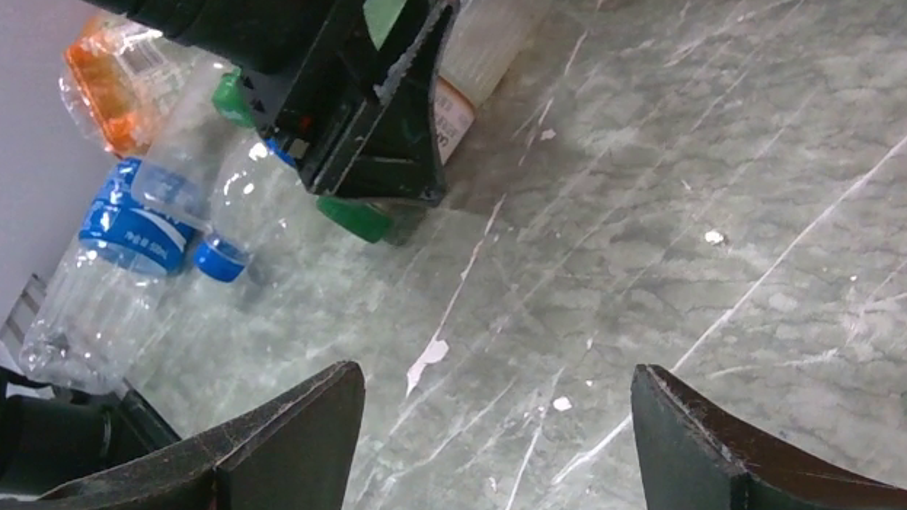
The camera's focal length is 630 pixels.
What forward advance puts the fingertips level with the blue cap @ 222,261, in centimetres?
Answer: Around 19.5cm forward.
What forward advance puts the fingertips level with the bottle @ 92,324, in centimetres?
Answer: Around 20.3cm forward.
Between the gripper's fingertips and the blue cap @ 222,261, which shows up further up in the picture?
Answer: The blue cap @ 222,261 is further up in the picture.
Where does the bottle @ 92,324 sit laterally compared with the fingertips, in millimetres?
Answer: Estimate: 316mm left.
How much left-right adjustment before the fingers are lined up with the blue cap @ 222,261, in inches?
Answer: My estimate is 7.4in left.
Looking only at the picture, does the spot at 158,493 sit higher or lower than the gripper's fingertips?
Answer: The spot at 158,493 is lower in the picture.
